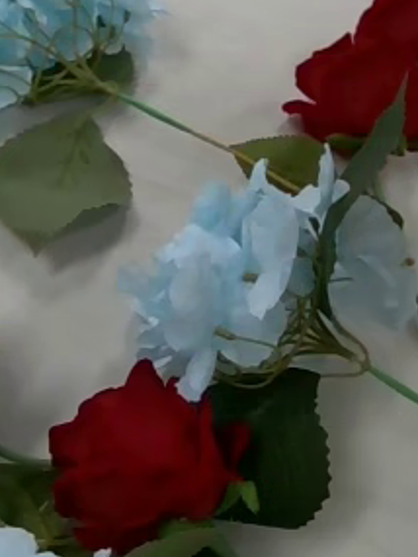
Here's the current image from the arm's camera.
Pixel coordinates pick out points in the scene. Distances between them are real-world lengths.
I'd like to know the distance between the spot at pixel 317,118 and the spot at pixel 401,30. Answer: 7.2 cm.
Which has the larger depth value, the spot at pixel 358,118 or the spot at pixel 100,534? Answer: The spot at pixel 358,118.
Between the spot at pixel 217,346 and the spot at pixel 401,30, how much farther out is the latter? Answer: 15.5 cm.
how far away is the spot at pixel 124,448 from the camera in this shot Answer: 27.8 cm.
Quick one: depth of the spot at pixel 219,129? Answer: 48.8 cm.
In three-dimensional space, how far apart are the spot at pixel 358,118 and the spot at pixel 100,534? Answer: 28.3 cm.
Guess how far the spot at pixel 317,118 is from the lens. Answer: 46.0 cm.
